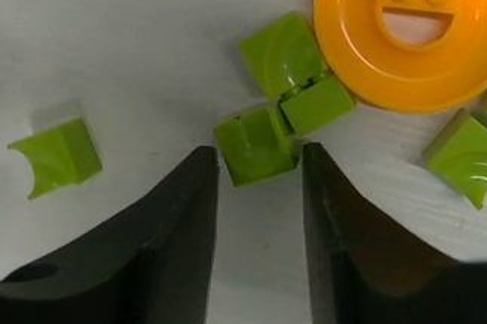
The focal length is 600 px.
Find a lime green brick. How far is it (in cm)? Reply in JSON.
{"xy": [466, 155], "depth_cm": 13.6}
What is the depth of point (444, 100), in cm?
13.7
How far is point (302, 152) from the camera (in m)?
0.151
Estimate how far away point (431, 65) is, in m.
0.137
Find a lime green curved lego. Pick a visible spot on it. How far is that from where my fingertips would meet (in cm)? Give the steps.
Where the fingertips would meet: pixel (259, 158), depth ~ 14.9 cm
Lime green curved lego: pixel (61, 152), depth ~ 15.2 cm
Ahead = object depth - fingertip depth = 15.2 - 14.9 = 0.3 cm
Right of the fingertips ~ -5.1 cm
Down from the fingertips ~ -0.1 cm
Distance = sqrt(ahead**2 + right**2 + down**2) = sqrt(0.3**2 + (-5.1)**2 + (-0.1)**2) = 5.1 cm
